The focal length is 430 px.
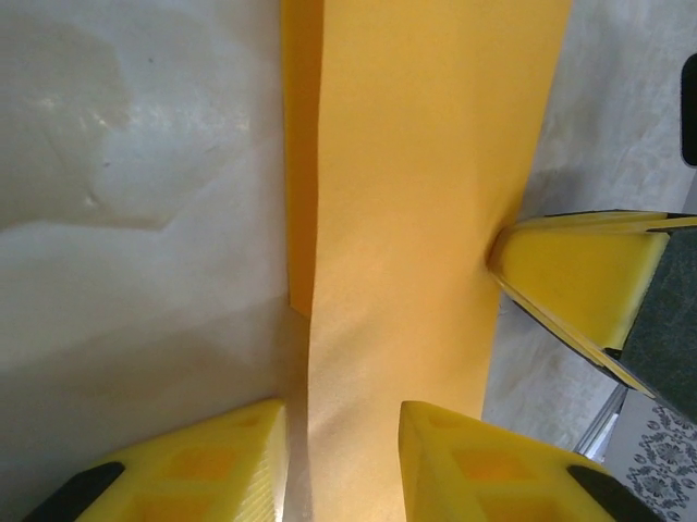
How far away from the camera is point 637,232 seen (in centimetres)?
11.0

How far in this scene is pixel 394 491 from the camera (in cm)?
14.3

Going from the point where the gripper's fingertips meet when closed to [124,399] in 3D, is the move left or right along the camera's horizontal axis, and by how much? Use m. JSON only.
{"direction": "left", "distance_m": 0.035}

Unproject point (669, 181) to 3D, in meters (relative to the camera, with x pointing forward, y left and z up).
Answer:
(0.352, -0.273, 0.070)

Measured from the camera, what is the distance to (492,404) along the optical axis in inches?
7.77

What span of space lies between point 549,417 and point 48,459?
1.003 ft

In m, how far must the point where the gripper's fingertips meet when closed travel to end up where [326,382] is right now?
0.01

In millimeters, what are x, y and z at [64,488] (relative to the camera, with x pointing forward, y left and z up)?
(58, 38, -31)

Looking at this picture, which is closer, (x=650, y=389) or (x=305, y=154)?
(x=305, y=154)

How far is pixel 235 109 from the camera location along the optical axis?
0.216 feet

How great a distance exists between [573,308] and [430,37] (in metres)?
0.08

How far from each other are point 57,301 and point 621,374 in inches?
5.51

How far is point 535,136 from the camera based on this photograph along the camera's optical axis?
13.9cm

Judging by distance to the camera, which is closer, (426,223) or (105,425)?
(105,425)

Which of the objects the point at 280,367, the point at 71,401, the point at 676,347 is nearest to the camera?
the point at 71,401

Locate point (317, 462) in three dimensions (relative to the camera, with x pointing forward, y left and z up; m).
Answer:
(0.108, 0.006, -0.050)

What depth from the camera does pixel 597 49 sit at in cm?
16.0

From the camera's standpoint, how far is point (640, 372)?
11.2 centimetres

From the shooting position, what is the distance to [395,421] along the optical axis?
13.0 cm

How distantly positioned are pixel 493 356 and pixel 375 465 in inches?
3.03

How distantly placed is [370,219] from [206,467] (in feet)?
0.18

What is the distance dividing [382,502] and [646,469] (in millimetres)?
659

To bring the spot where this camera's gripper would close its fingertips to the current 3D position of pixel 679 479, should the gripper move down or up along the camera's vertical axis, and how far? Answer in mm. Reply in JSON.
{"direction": "down", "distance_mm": 258}

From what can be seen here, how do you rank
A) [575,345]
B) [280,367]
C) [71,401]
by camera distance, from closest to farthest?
[71,401] → [280,367] → [575,345]

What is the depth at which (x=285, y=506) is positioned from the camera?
10.6 cm

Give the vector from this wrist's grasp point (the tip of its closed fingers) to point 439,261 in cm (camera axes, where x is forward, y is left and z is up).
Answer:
(2.5, -2.6, 3.5)
